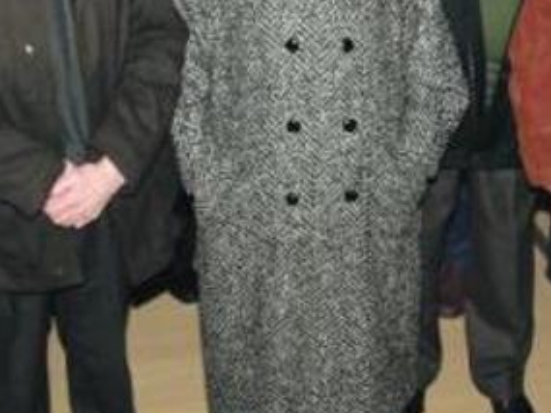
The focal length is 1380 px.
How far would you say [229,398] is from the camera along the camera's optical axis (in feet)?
10.9

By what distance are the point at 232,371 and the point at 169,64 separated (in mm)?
755

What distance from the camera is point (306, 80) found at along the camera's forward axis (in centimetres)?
290

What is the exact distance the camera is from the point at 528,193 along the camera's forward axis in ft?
11.8

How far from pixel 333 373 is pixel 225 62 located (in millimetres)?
783

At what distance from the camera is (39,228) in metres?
2.95

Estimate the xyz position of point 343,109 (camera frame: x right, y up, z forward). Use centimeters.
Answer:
(14, 21, 294)

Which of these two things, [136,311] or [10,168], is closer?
[10,168]

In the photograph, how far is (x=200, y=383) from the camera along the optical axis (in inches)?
161

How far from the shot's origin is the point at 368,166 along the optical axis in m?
3.03

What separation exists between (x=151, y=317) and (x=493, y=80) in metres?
1.56

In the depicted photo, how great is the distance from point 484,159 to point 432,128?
0.42 metres

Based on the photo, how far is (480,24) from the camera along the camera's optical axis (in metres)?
3.23

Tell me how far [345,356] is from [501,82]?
30.4 inches

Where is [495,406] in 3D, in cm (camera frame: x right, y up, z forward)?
(62, -56, 387)

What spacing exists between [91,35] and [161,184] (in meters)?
0.45

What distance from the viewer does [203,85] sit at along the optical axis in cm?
301

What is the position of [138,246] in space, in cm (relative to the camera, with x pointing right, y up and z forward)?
(-31, -9, 320)

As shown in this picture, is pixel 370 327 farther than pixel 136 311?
No

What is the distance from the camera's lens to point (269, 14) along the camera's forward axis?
9.42 ft
